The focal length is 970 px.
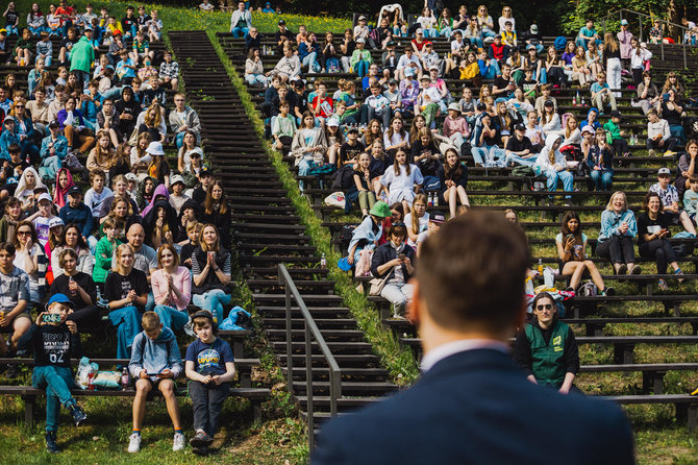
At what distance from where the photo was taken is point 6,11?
88.5ft

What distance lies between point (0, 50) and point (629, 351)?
61.0ft

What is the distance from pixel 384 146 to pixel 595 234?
3868 mm

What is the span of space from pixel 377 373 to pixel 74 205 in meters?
4.89

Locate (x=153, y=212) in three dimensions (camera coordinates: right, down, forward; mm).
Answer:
(-2513, -261, 12430)

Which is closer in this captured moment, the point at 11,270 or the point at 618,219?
the point at 11,270

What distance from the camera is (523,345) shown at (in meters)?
9.14

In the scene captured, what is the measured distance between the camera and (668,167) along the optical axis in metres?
18.2

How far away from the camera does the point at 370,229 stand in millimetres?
12531

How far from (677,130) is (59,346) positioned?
14108 millimetres

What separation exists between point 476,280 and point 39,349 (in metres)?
8.23

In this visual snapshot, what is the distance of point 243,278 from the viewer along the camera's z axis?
1258 centimetres

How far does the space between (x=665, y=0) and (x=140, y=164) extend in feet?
99.5

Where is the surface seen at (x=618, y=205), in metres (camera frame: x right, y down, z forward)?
(3.75, -0.37, 13.46)

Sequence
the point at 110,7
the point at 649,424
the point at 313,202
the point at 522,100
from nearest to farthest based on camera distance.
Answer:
the point at 649,424 → the point at 313,202 → the point at 522,100 → the point at 110,7

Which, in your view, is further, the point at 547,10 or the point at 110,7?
the point at 547,10

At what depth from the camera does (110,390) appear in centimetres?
918

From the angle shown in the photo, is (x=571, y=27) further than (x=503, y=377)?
Yes

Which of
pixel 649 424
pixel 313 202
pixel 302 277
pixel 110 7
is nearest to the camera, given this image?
pixel 649 424

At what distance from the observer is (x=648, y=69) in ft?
80.2

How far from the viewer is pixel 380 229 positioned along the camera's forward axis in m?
12.6

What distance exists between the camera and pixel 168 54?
835 inches

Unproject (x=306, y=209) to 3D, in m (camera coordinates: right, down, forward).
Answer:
(-0.67, -0.37, 15.24)
